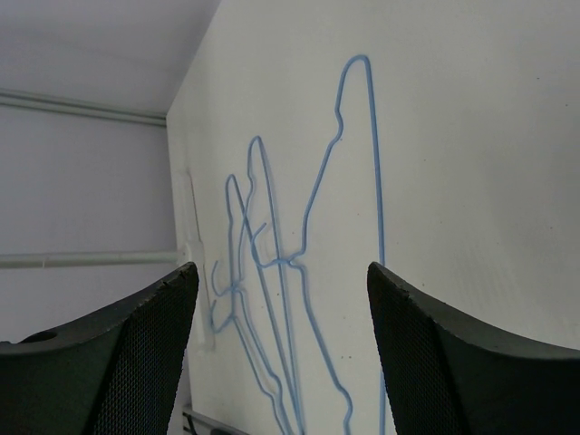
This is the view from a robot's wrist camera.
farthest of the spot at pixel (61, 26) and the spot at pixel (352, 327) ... the spot at pixel (61, 26)
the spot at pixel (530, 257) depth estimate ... 21.1 cm
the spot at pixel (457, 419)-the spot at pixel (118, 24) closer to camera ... the spot at pixel (457, 419)
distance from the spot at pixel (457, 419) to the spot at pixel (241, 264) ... 48.5 cm
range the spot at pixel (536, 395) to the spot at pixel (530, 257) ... 19.1 cm
